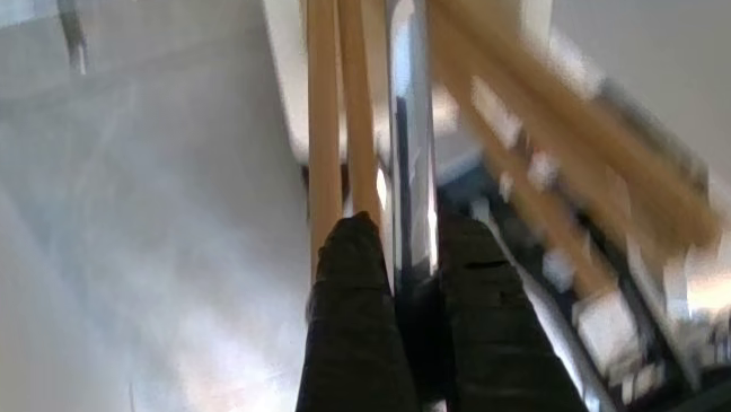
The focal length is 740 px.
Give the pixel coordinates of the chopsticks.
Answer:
(337,51)

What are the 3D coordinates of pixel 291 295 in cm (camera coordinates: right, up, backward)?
(-11.0, -13.3, -107.4)

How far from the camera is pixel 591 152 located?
0.637 feet

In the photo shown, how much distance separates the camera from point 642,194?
0.600 ft

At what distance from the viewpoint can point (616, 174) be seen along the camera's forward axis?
18.8 cm

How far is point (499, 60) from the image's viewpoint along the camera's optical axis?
215 millimetres

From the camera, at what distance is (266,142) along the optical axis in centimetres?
88.5

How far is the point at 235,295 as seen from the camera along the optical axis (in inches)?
40.84

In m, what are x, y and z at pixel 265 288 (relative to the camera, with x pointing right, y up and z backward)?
(-0.145, -0.121, -1.050)

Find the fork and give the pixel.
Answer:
[408, 84]

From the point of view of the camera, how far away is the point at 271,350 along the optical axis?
3.721ft

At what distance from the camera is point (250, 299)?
3.456 feet
